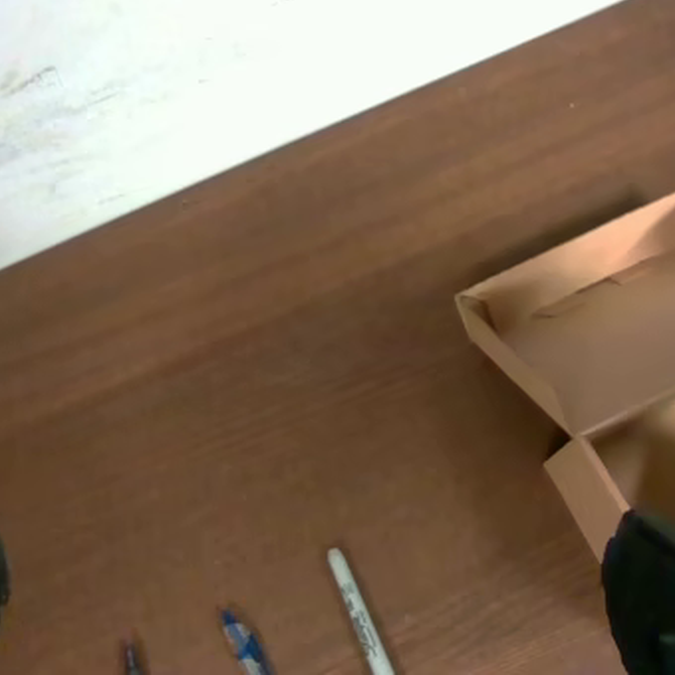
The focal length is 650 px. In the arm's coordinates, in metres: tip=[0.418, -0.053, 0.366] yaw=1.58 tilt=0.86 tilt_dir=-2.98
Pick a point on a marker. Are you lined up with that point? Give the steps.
Marker: pixel (364, 628)
Spot straight below the gripper: (398, 577)
Gap right in the image ≈ -0.023 m
Gap up in the image ≈ -0.033 m
Image right, in the arm's axes = (cos(yaw), sin(yaw)) = (cos(1.58), sin(1.58)) = (-0.009, 1.000)
Image up, in the arm's axes = (-sin(yaw), cos(yaw)) = (-1.000, -0.009)
Move = gap right · image right + gap up · image up = -0.023 · (-0.009, 1.000) + (-0.033) · (-1.000, -0.009) = (0.033, -0.023) m
New position = tip + move = (0.418, -0.053) + (0.033, -0.023) = (0.451, -0.076) m
Distance to move = √(0.033² + (-0.023)²) = 0.040 m
Lined up (within 0.02 m)? 0.040 ≥ 0.02, so no
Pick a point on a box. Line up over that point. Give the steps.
Box: pixel (642, 326)
Spot straight below the gripper: (398, 577)
Gap right in the image ≈ 0.163 m
Gap up in the image ≈ 0.149 m
Image right, in the arm's axes = (cos(yaw), sin(yaw)) = (cos(1.58), sin(1.58)) = (-0.009, 1.000)
Image up, in the arm's axes = (-sin(yaw), cos(yaw)) = (-1.000, -0.009)
Move = gap right · image right + gap up · image up = 0.163 · (-0.009, 1.000) + 0.149 · (-1.000, -0.009) = (-0.150, 0.162) m
New position = tip + move = (0.418, -0.053) + (-0.150, 0.162) = (0.268, 0.109) m
Distance to move = √((-0.150)² + 0.162²) = 0.221 m
Already lined up (within 0.02 m)? 0.221 ≥ 0.02, so no
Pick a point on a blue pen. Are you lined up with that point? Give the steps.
Blue pen: pixel (237, 632)
Spot straight below the gripper: (398, 577)
Gap right in the image ≈ -0.109 m
Gap up in the image ≈ -0.037 m
Image right, in the arm's axes = (cos(yaw), sin(yaw)) = (cos(1.58), sin(1.58)) = (-0.009, 1.000)
Image up, in the arm's axes = (-sin(yaw), cos(yaw)) = (-1.000, -0.009)
Move = gap right · image right + gap up · image up = -0.109 · (-0.009, 1.000) + (-0.037) · (-1.000, -0.009) = (0.038, -0.109) m
New position = tip + move = (0.418, -0.053) + (0.038, -0.109) = (0.456, -0.162) m
Distance to move = √(0.038² + (-0.109)²) = 0.115 m
Lined up (within 0.02 m)? 0.115 ≥ 0.02, so no
